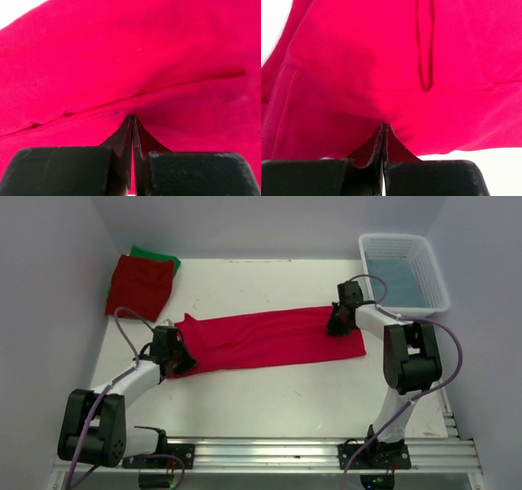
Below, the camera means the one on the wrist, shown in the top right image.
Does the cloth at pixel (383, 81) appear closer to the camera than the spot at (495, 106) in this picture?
Yes.
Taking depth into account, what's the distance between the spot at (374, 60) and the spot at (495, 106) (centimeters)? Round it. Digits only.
16
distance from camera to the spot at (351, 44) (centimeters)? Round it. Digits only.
14
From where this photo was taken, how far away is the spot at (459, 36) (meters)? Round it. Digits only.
0.16
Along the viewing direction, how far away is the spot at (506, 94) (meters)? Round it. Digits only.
0.19
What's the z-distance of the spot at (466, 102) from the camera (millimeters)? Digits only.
190
